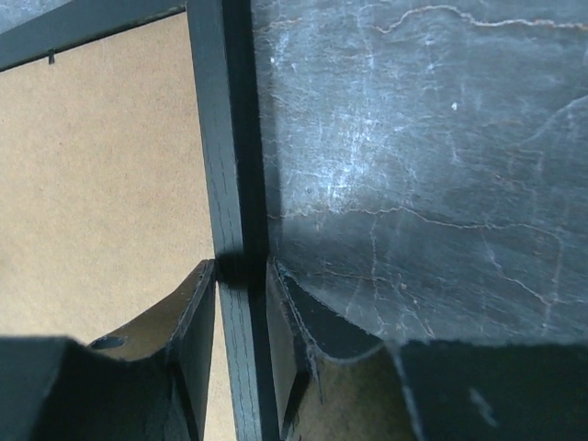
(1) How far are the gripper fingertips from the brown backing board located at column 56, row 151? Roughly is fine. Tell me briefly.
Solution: The brown backing board located at column 56, row 151 sits 14 centimetres from the gripper's fingertips.
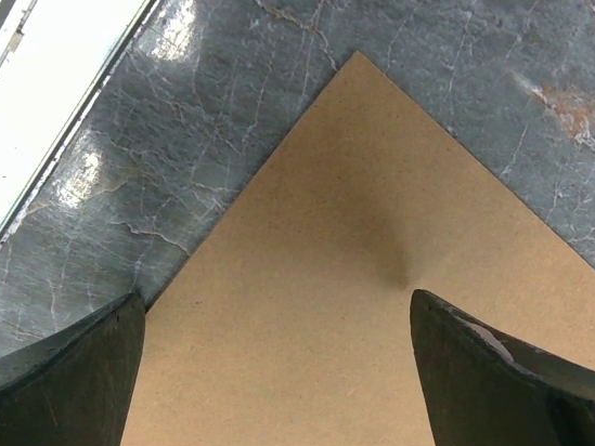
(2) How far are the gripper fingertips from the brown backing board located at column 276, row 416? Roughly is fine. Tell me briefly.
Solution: The brown backing board located at column 276, row 416 sits 6 centimetres from the gripper's fingertips.
